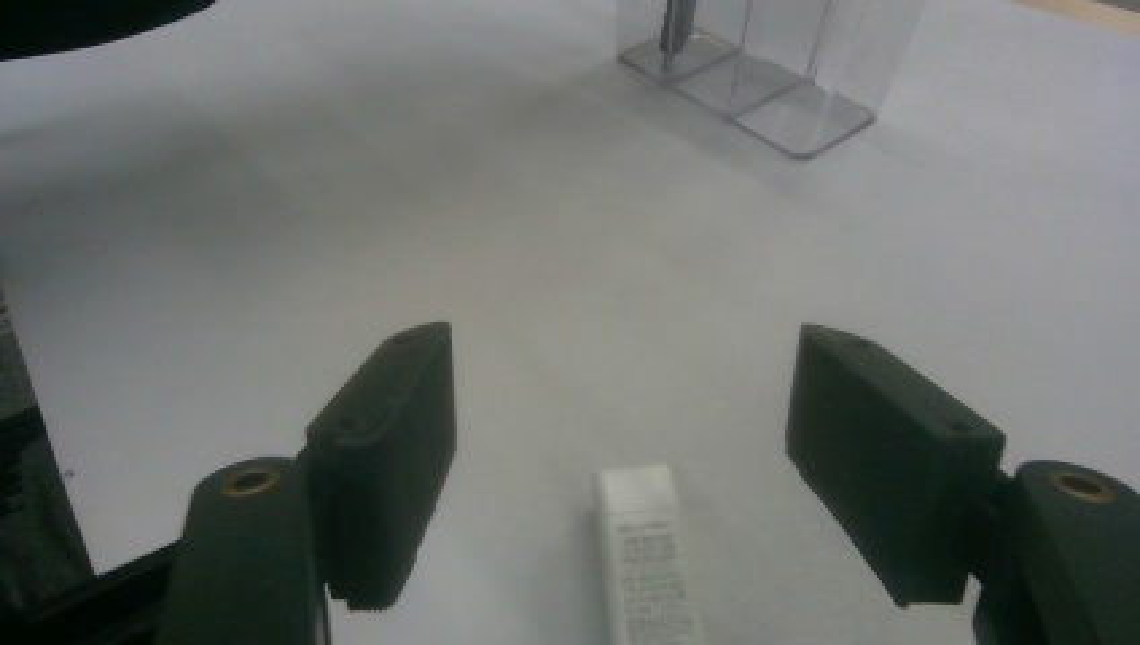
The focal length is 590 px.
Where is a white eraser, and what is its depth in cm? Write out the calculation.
Position in the image: (649, 552)
Edges: (604, 562), (681, 553)
Size in pixels = √((681 − 604)² + (562 − 553)²) = 78 px
Actual size ≈ 1.7 cm
Distance = focal length × actual size / size in pixels = 590 × 1.7 / 78 = 12.9 cm
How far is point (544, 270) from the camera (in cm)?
21.6
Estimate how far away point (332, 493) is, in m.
0.067
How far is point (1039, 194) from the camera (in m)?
0.234
